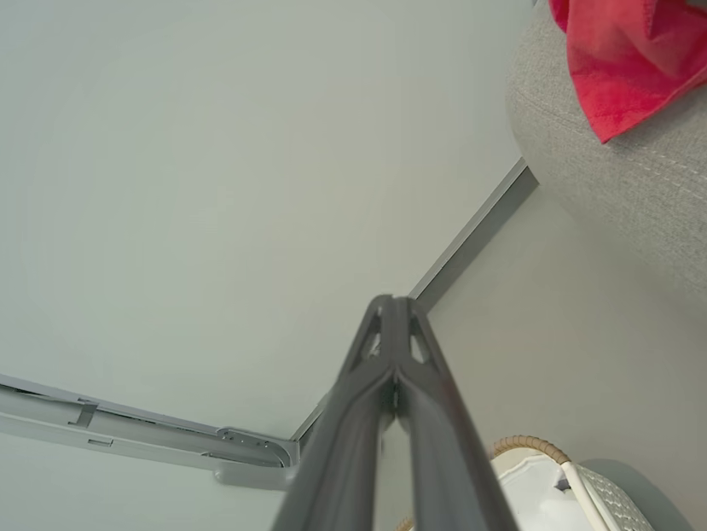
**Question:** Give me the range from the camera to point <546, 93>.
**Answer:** That's 11.0 inches.

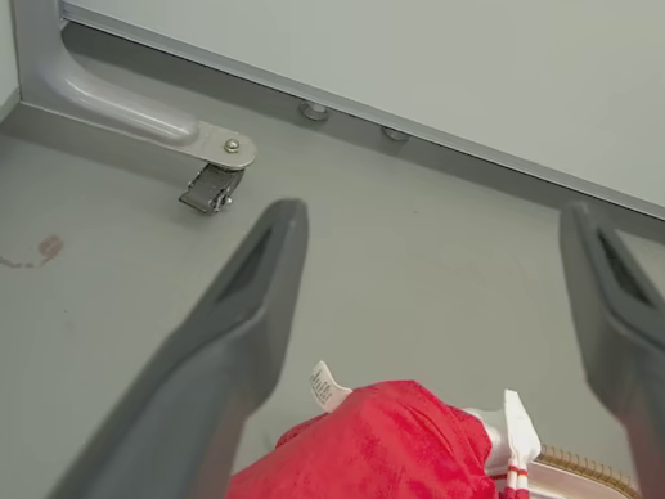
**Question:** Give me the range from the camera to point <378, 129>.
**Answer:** That's 31.5 inches.

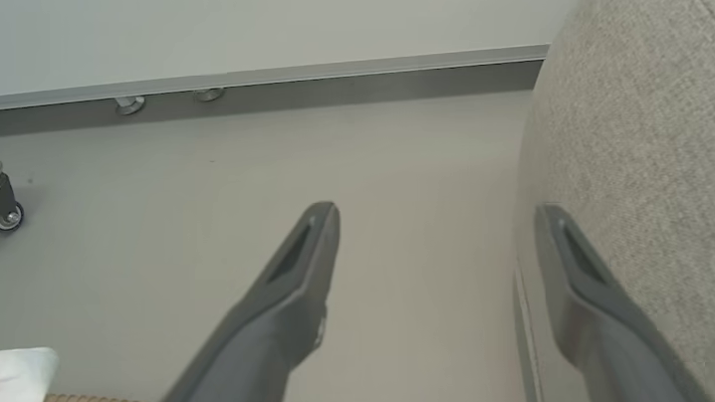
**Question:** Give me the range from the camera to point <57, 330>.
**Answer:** That's 19.8 inches.

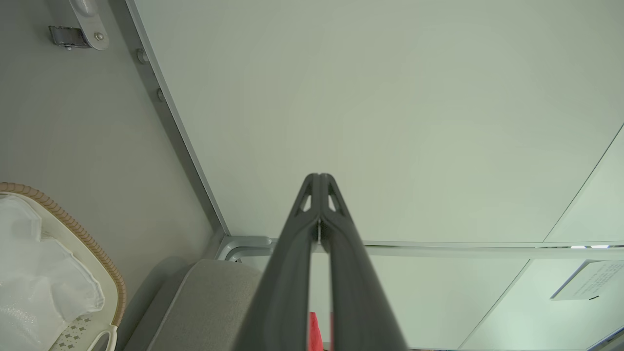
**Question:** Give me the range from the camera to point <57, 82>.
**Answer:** That's 16.0 inches.

